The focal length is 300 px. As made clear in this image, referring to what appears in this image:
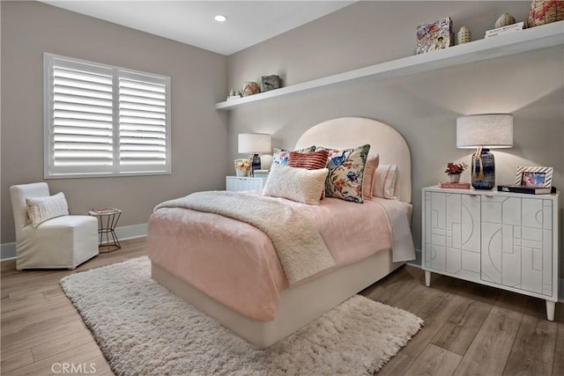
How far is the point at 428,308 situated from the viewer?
2.08 metres

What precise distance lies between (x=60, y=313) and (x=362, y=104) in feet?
10.5

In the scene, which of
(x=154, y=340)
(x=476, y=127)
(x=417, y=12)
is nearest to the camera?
(x=154, y=340)

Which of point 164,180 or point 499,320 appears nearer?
point 499,320

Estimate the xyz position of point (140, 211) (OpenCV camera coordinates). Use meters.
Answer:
(-1.94, 0.33, 4.17)

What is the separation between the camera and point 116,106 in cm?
384

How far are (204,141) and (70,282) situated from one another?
2.78 meters

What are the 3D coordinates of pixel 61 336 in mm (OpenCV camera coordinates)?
(-1288, 869, 1771)

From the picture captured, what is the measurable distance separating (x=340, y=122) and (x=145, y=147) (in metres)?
2.63

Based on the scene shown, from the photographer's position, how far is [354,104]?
3375 mm

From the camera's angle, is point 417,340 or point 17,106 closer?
point 417,340

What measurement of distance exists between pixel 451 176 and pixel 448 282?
88 centimetres

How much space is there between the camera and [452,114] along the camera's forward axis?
267 cm

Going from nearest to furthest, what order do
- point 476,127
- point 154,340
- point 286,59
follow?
point 154,340
point 476,127
point 286,59

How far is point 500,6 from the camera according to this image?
93.7 inches

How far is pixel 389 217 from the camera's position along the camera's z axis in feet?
8.32

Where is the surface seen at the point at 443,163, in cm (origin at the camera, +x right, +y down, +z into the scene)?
(146, -22, 274)

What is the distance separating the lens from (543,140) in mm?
2248

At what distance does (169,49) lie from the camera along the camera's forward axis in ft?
14.1

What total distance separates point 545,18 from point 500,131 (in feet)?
2.62

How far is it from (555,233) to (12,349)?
10.4ft

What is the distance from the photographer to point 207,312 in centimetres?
193
